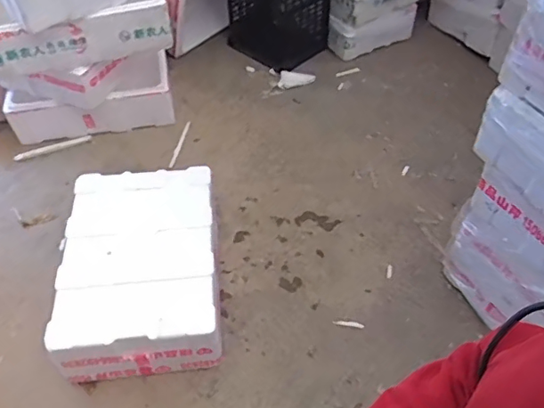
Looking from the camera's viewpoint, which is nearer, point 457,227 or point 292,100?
point 457,227

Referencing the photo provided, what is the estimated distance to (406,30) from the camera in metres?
2.591

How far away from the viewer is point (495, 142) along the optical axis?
45.55 inches

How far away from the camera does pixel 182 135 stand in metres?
2.122

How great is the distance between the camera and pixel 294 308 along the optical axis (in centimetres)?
160.6

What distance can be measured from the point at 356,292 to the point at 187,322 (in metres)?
0.552

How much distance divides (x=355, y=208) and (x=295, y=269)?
14.69 inches

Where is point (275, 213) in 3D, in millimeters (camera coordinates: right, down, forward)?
(14, 34, 1876)

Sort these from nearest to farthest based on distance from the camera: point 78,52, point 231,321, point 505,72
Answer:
point 505,72
point 231,321
point 78,52

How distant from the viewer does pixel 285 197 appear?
1889 millimetres

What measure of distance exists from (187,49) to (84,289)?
1.441 meters

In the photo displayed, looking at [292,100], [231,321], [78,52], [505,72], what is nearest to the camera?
[505,72]

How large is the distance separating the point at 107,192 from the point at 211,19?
1.191 m

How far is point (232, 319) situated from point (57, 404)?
517 millimetres

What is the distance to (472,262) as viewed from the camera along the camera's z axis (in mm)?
1476

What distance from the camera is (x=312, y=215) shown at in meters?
1.856

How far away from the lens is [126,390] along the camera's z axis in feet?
4.709

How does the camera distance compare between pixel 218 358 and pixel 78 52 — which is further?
pixel 78 52

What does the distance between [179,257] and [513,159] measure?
90.6 cm

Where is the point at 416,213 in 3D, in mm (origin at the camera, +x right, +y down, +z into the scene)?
(518, 34, 1854)

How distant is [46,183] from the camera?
199.5 cm

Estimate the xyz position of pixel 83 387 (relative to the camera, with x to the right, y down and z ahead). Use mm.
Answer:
(-512, 498, 1440)

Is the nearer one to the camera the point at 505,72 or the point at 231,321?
the point at 505,72
